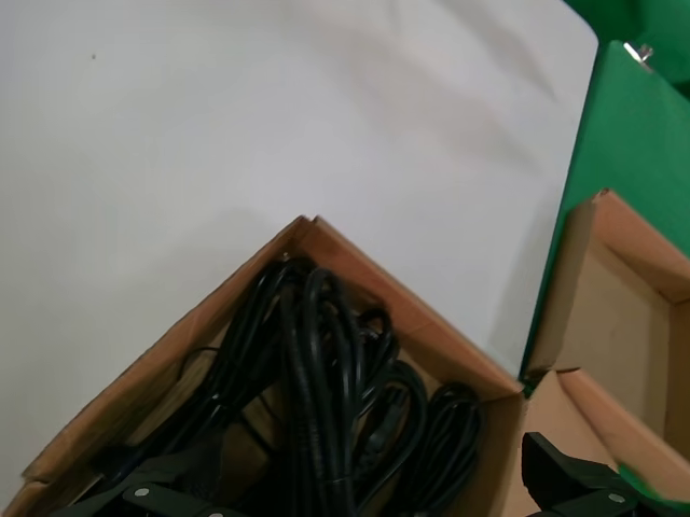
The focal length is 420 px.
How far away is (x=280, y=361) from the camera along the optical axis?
0.236 m

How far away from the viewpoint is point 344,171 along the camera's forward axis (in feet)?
1.182

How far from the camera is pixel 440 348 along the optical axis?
282mm

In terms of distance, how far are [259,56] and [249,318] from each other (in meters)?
0.249

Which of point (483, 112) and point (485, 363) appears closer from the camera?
point (485, 363)

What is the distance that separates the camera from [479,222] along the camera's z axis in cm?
41.1

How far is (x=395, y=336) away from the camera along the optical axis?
298mm

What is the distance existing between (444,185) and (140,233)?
273mm

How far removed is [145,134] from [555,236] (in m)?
0.407

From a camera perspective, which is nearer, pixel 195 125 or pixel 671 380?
pixel 195 125

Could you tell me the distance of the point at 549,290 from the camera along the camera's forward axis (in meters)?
0.412

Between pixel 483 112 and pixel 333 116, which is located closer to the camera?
pixel 333 116

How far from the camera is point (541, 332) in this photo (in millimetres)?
374

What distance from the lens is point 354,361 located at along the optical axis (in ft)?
0.701

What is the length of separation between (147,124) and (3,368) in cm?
17.7

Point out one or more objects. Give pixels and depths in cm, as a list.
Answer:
- box (193, 322): 21.4 cm

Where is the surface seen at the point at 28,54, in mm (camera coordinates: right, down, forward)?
(-212, -138, 277)

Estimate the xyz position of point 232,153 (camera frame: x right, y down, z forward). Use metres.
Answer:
(-0.087, -0.081, 0.318)
